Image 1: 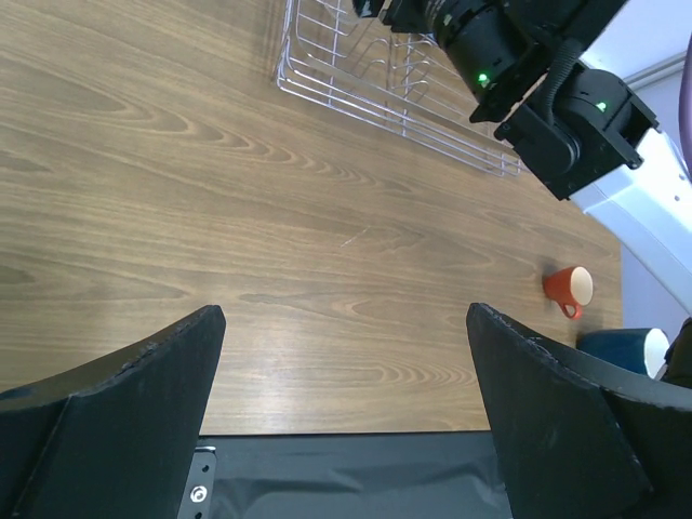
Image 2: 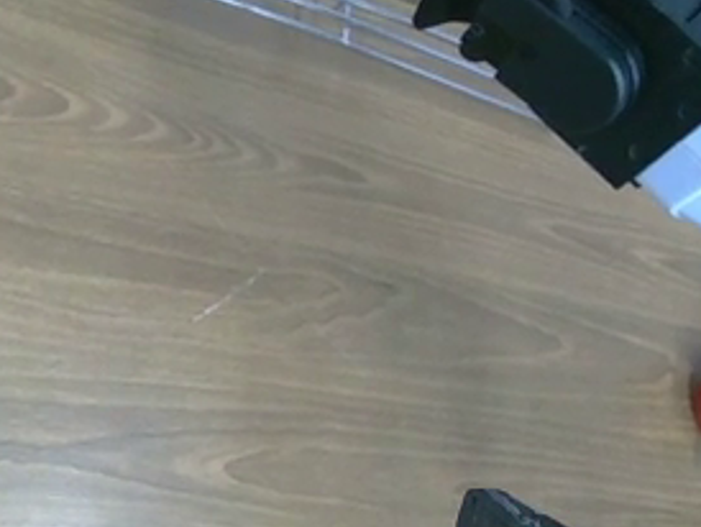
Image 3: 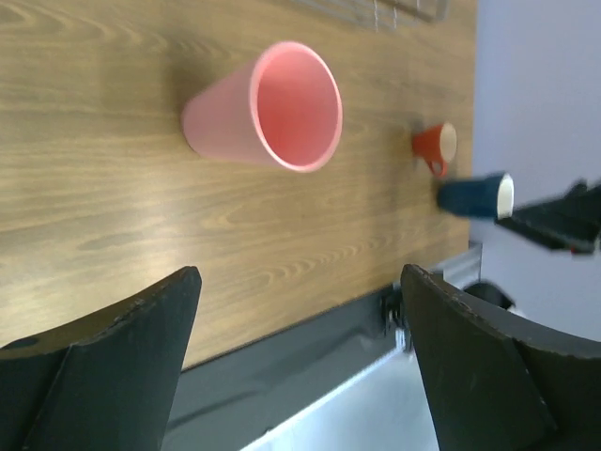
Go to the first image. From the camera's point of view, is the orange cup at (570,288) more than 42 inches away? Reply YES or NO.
NO

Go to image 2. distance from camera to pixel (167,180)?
I'd say 19.3 inches.

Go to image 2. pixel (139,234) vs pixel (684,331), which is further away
Pixel (684,331) is deeper.

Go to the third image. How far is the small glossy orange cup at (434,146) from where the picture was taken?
Around 22.8 inches.

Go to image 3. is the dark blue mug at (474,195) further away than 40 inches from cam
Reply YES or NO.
NO

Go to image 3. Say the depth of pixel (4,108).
I'd say 9.6 inches.

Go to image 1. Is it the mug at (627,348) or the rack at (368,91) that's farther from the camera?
It would be the mug.

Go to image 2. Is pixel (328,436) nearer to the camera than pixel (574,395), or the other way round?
It looks like pixel (328,436) is nearer.

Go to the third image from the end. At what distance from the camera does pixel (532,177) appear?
Somewhere near 28.2 inches.

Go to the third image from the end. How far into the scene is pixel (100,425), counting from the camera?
3.0 inches.

